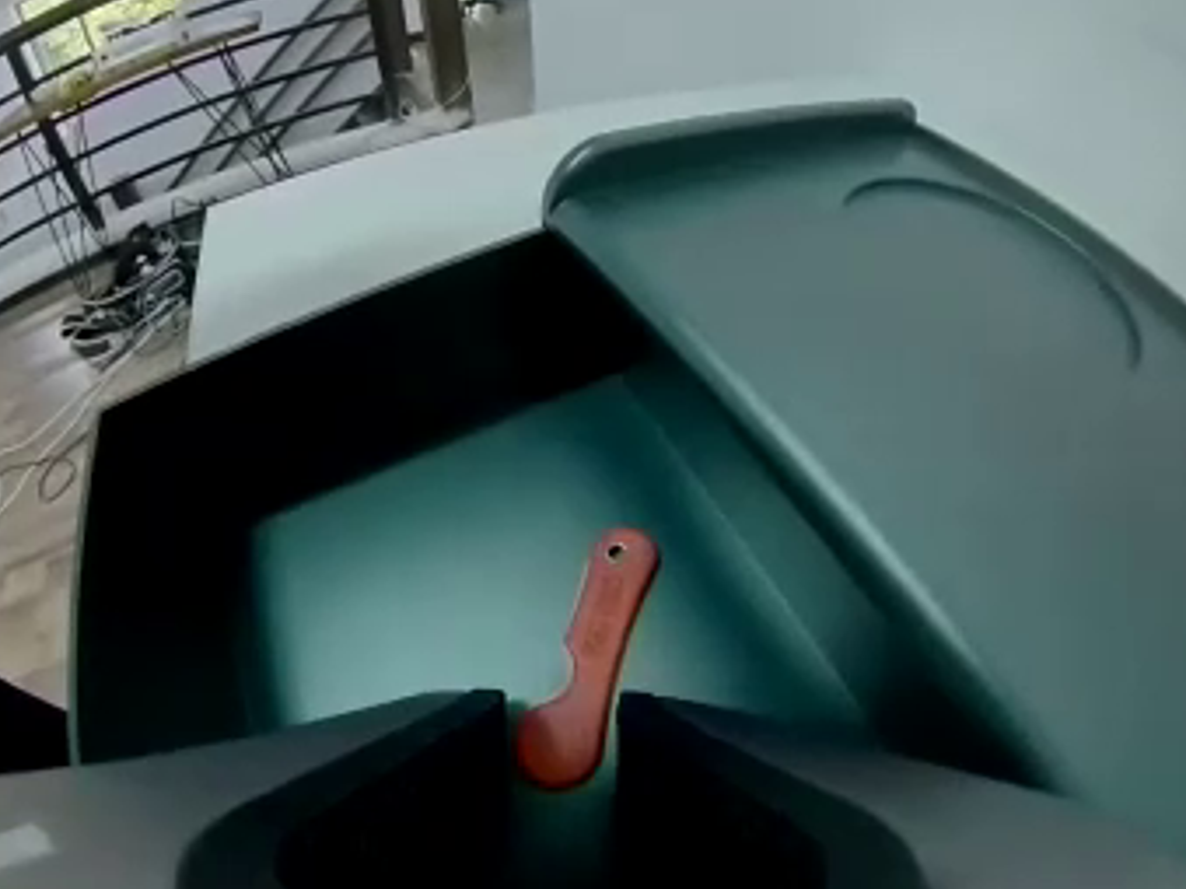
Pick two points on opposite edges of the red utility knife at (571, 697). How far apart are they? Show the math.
Actual size ≈ 6.2 cm
Opposite edges: (545, 789), (620, 530)
Apparent size = √((620 - 545)² + (789 - 530)²) = 270 px
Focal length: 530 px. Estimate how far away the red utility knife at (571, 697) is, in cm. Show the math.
Depth = focal length · actual size / apparent size = 530 · 6.2 / 270 = 12.2 cm
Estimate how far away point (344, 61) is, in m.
1.787
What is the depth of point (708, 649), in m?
0.114
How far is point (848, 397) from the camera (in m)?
0.081
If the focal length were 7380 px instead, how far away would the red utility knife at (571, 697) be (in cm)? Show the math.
Depth = focal length · actual size / apparent size = 7380 · 6.2 / 270 = 169.5 cm
